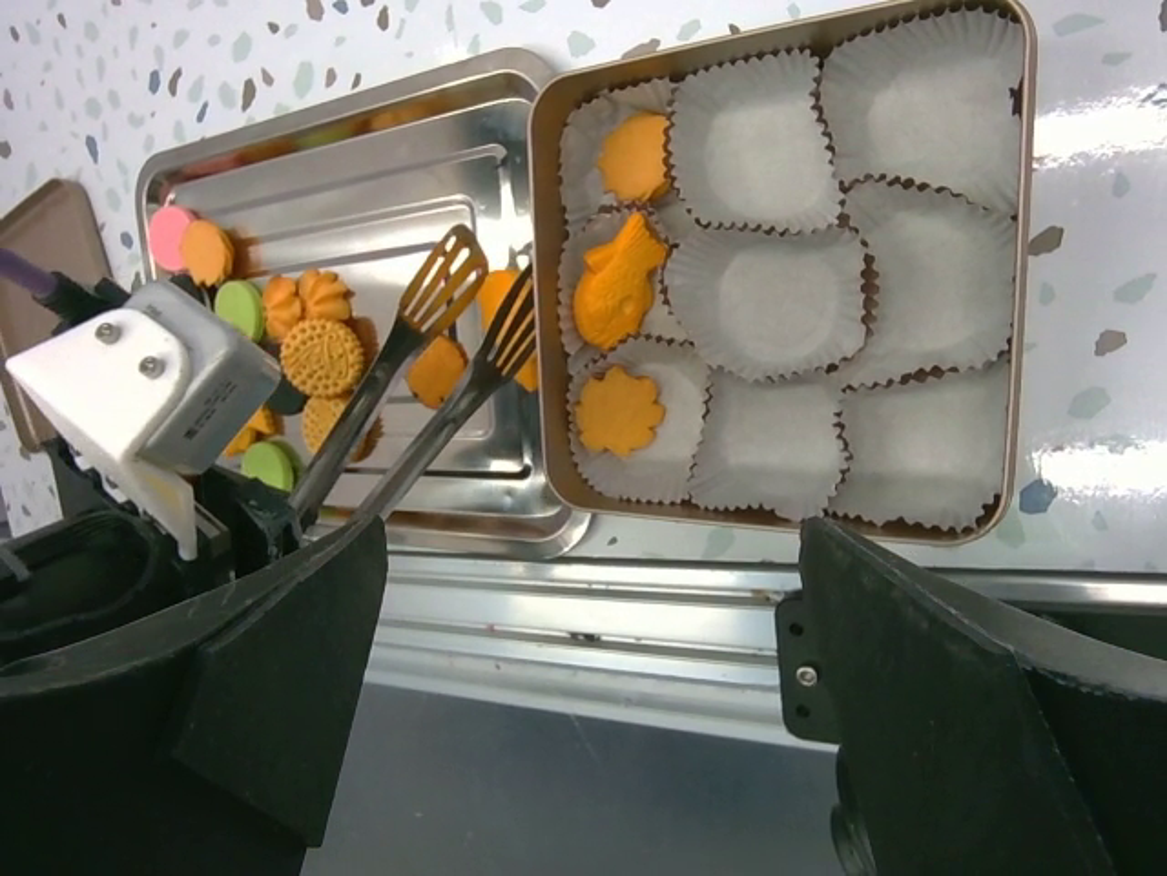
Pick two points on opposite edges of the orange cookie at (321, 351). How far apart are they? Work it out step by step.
True size ≈ 4.4 cm
Edges: (321, 320), (321, 395)
Size in the image = 395 − 320 = 75 px
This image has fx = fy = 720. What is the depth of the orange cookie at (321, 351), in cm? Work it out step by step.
Distance = focal length × true size / size in the image = 720 × 4.4 / 75 = 42.2 cm
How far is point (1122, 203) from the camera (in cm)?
25.7
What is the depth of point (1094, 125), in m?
0.26
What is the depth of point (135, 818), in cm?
7.1
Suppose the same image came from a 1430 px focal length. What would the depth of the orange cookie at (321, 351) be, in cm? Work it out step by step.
Distance = focal length × true size / size in the image = 1430 × 4.4 / 75 = 83.9 cm
